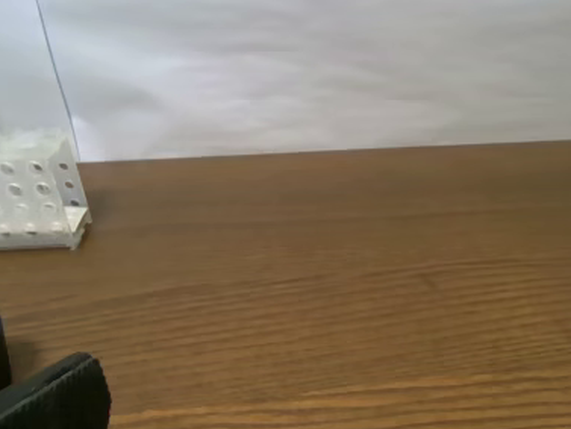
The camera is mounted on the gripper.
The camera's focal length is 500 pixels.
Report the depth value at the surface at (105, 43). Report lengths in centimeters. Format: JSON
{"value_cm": 56.6}
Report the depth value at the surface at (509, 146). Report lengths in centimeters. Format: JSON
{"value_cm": 64.2}
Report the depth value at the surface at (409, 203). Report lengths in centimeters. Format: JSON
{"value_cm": 51.8}
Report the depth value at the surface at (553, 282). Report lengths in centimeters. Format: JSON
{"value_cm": 39.1}
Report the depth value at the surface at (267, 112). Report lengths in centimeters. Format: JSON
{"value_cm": 61.2}
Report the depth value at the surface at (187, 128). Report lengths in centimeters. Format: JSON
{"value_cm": 61.7}
